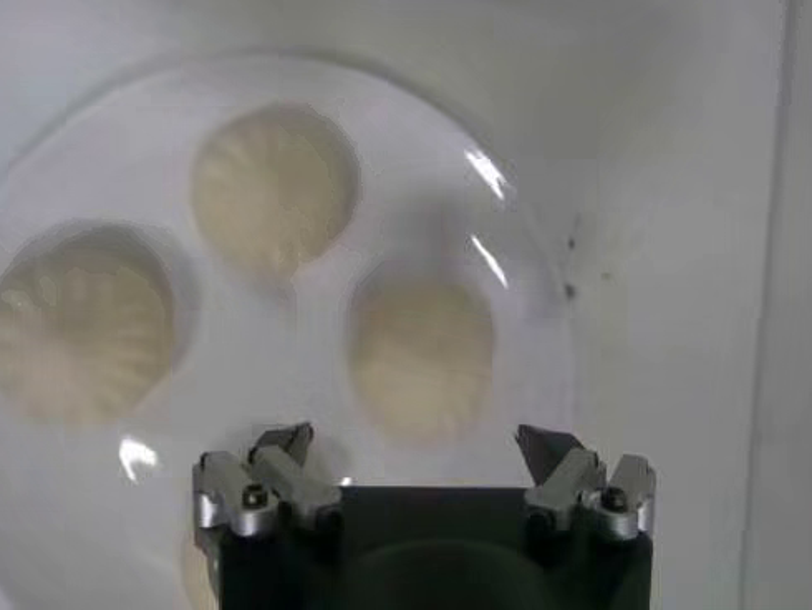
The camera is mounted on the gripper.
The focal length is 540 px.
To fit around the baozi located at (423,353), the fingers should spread 8.3 centimetres.
